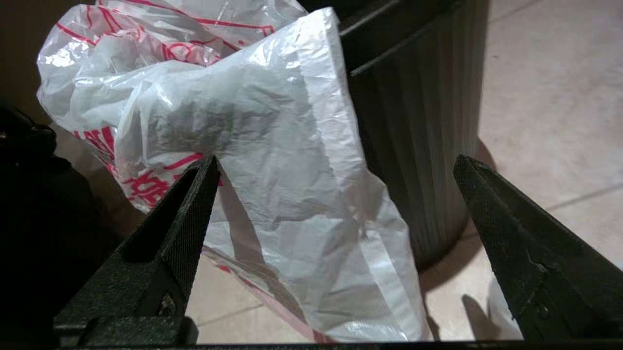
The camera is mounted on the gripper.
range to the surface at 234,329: 14.5 inches
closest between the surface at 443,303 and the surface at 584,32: the surface at 443,303
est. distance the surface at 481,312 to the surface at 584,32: 14.3 inches
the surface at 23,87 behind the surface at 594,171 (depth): 28.9 inches
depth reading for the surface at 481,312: 11.2 inches
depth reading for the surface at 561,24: 15.8 inches
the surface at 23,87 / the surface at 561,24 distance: 55.1 inches
